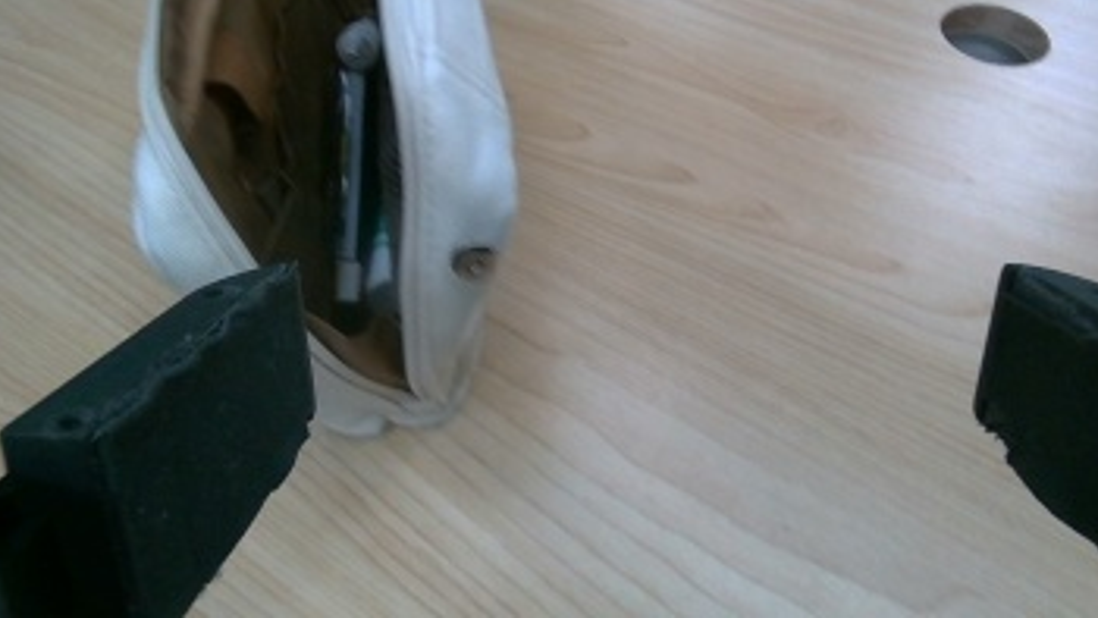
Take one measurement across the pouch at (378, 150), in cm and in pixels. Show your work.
True size ≈ 8.1 cm
Opposite edges: (136, 150), (509, 150)
Size in pixels = 509 - 136 = 373 px
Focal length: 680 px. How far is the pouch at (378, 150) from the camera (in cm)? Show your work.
Distance = focal length × true size / size in pixels = 680 × 8.1 / 373 = 14.8 cm
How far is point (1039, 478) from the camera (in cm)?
7.7
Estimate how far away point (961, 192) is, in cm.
26.9
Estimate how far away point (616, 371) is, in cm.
22.6
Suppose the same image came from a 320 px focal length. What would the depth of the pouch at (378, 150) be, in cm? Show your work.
Distance = focal length × true size / size in pixels = 320 × 8.1 / 373 = 6.9 cm
